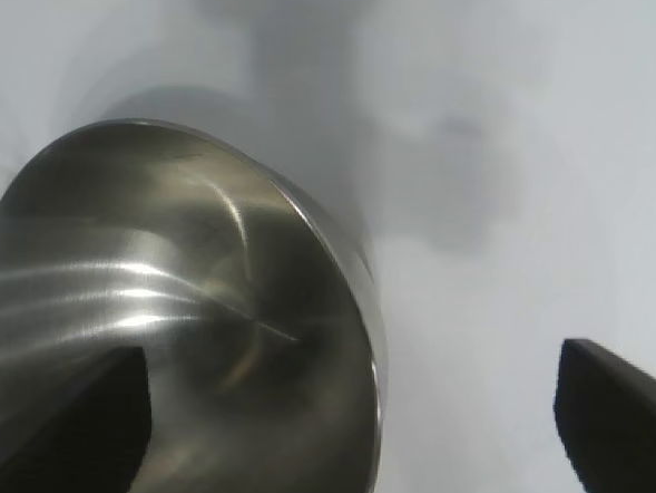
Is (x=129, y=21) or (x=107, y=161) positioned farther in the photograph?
(x=129, y=21)

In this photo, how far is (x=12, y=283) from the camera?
0.288 m

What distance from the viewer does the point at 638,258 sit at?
254 millimetres

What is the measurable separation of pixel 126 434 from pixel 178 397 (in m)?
0.215

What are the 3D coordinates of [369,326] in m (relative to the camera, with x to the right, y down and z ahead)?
(0.015, 0.029, 0.210)

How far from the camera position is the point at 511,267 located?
274 mm

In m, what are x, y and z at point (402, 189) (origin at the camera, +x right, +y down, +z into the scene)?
(0.038, -0.029, 0.291)

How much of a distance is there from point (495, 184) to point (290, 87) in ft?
0.399

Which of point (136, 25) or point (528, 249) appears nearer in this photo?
point (528, 249)

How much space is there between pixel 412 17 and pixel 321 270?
0.446 feet

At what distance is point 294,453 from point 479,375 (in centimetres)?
9.9

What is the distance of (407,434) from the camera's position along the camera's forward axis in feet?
0.978

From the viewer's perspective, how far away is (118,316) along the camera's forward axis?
0.321m

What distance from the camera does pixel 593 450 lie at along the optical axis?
10.7 cm

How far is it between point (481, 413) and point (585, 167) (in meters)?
0.128

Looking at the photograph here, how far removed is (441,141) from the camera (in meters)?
0.283

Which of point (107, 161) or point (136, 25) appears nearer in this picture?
point (107, 161)

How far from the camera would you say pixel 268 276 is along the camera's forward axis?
0.311 m

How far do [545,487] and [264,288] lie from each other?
0.560ft

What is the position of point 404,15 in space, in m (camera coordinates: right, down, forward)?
(0.039, -0.116, 0.286)

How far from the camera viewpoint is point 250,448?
0.297 metres
